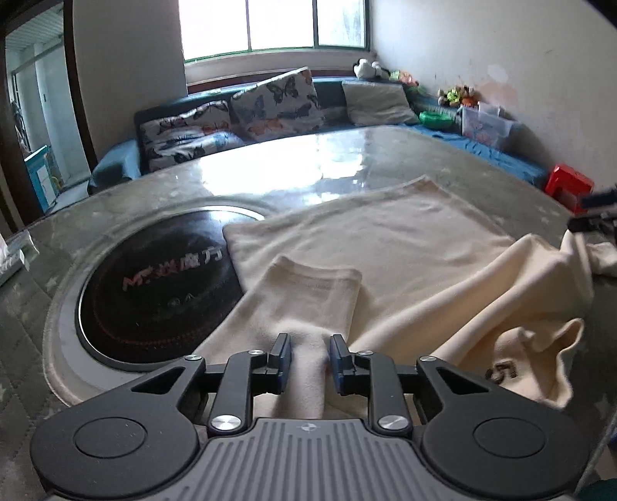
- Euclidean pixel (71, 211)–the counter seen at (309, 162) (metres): 0.469
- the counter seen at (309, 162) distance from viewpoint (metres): 0.469
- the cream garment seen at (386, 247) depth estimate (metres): 0.273
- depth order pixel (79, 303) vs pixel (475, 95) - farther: pixel (475, 95)
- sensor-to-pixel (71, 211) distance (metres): 0.402
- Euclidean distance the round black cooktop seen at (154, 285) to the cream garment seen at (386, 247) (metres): 0.229
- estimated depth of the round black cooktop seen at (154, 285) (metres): 0.250
